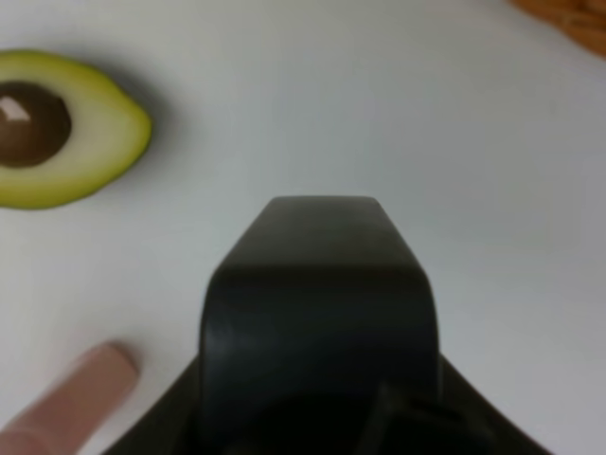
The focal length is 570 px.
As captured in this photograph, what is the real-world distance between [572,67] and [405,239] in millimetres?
100

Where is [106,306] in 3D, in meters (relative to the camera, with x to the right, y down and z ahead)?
(-0.095, 0.037, 0.280)

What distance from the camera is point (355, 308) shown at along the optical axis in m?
0.084

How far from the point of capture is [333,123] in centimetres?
25.4

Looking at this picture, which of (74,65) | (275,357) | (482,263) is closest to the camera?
(275,357)

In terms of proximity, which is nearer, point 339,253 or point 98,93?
point 339,253

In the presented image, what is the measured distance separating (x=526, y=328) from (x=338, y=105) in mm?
135

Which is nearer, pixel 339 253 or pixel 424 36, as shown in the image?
pixel 339 253

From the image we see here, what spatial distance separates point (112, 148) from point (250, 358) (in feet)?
0.575

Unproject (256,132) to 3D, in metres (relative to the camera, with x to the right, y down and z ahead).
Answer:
(-0.021, -0.045, 0.258)

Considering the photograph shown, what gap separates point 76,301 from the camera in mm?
281

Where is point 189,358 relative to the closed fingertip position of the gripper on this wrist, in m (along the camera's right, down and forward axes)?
(-0.060, 0.032, 0.162)

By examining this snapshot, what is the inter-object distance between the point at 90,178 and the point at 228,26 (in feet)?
0.288

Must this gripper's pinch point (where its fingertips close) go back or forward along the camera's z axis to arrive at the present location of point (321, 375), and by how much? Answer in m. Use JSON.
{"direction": "back", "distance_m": 0.037}

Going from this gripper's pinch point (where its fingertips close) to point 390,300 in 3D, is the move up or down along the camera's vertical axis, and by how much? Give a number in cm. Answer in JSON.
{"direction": "up", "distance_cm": 2.0}

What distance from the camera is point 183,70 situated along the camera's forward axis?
0.834ft

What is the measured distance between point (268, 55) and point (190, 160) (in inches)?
2.30

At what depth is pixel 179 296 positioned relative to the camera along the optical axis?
0.905 feet

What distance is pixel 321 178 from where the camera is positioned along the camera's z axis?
0.260 meters

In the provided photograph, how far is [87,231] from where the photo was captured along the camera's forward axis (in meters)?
0.273

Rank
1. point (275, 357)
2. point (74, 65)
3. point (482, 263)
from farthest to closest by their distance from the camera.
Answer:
point (482, 263) → point (74, 65) → point (275, 357)

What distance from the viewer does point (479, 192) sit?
0.256 m

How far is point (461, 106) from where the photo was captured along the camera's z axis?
0.819 feet

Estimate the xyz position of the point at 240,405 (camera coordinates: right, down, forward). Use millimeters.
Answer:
(-9, 25, 83)

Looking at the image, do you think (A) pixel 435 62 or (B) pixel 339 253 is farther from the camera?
(A) pixel 435 62

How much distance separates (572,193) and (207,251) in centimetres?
16.7

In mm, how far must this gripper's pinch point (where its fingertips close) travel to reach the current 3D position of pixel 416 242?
153
